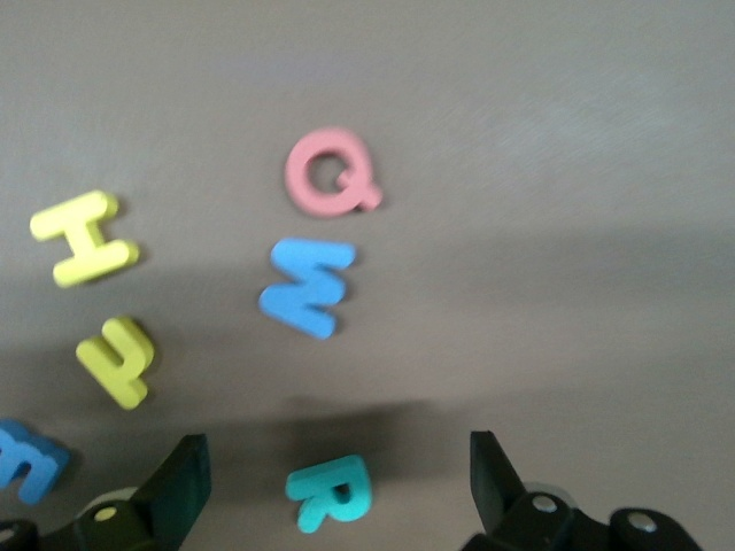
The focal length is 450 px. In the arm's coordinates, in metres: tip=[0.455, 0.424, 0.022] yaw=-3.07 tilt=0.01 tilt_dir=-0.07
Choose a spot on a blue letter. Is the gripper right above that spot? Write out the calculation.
Blue letter: at (296, 303)
Going straight down, the gripper lands at: (345, 408)
Gap right in the image: about -0.019 m
Gap up in the image: about 0.047 m
Image right, in the arm's axes = (cos(yaw), sin(yaw)) = (cos(-3.07), sin(-3.07)) = (-0.997, -0.072)
Image up, in the arm's axes = (-sin(yaw), cos(yaw)) = (0.072, -0.997)
Move = gap right * image right + gap up * image up = -0.019 * (-0.997, -0.072) + 0.047 * (0.072, -0.997) = (0.022, -0.045) m
Goal = tip + move = (0.455, 0.424) + (0.022, -0.045) = (0.477, 0.379) m
Distance to move = sqrt(0.022^2 + (-0.045)^2) = 0.050 m
Lined up (within 0.02 m)? 0.050 >= 0.02, so no
